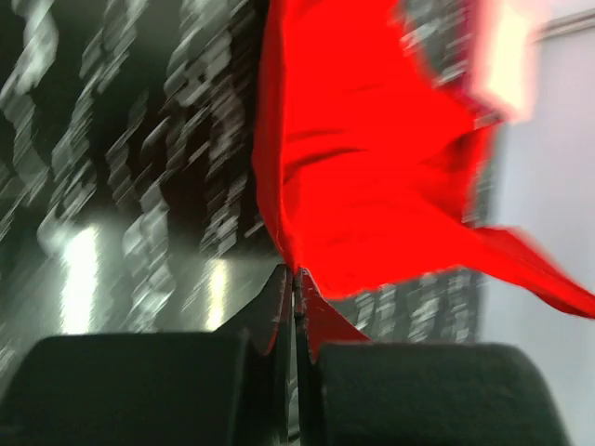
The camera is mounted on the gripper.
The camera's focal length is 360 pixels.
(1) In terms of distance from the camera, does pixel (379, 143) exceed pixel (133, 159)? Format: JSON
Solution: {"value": true}
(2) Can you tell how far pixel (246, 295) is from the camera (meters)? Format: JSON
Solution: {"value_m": 0.357}
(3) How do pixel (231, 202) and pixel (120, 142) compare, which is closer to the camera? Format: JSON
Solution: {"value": "pixel (120, 142)"}
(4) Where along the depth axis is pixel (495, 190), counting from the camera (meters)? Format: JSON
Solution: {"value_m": 0.795}
